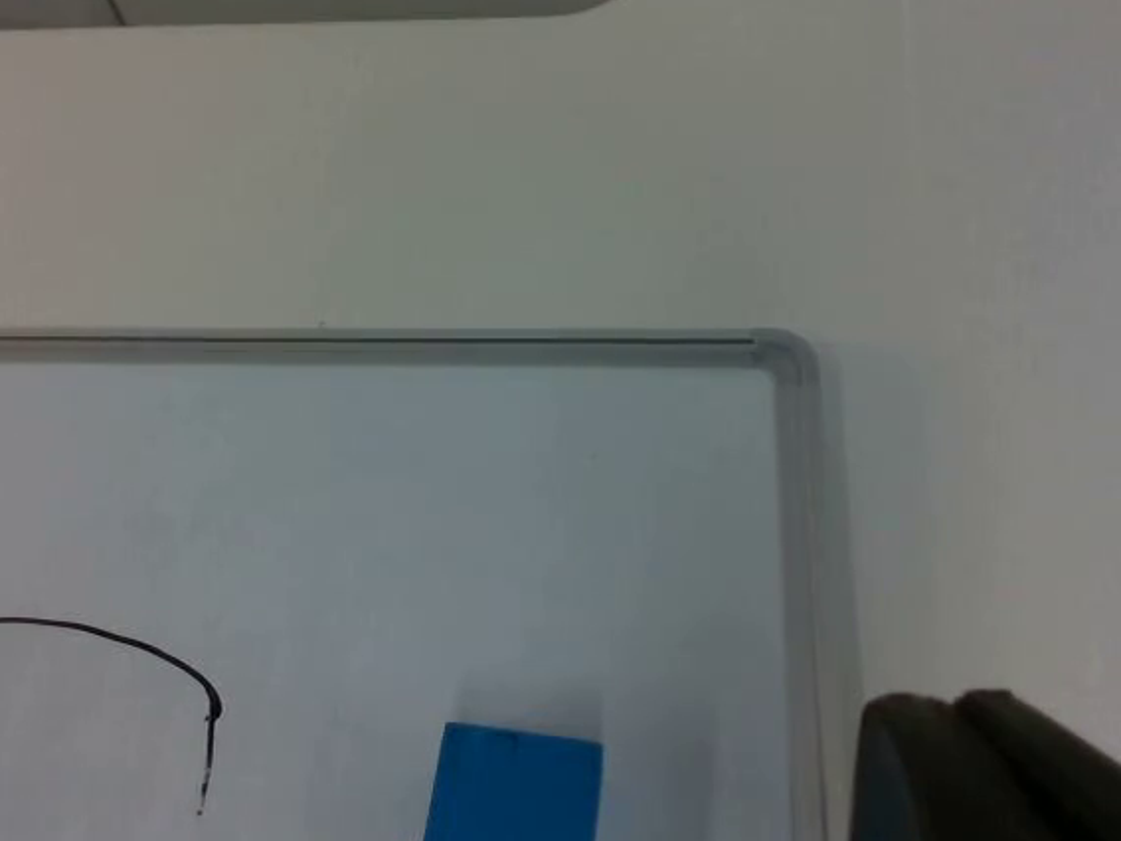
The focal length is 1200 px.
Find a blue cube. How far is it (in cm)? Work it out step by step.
Position in the image: (509, 812)
Edges: (429, 806), (596, 827)
Size in pixels = √((596 - 429)² + (827 - 806)²) = 168 px
Real size ≈ 4.9 cm
Depth = focal length · real size / size in pixels = 1200 · 4.9 / 168 = 35.0 cm
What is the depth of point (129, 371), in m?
0.508
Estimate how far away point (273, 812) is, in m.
0.416
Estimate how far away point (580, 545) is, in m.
0.448
